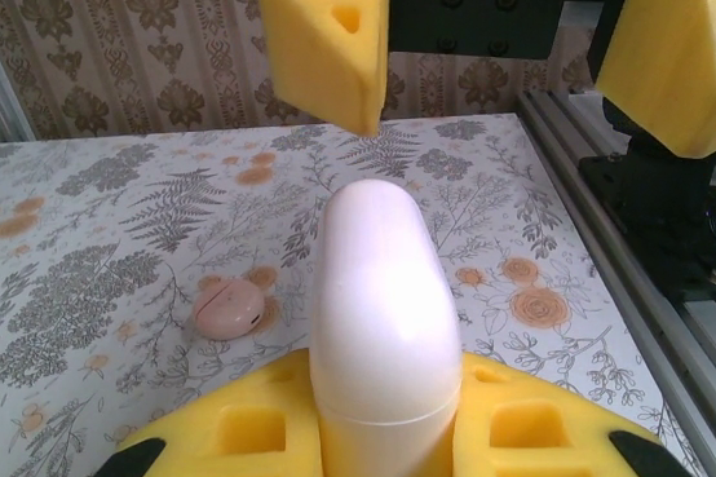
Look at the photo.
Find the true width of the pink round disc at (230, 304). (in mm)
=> 47mm.
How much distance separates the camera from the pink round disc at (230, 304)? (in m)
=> 0.35m.
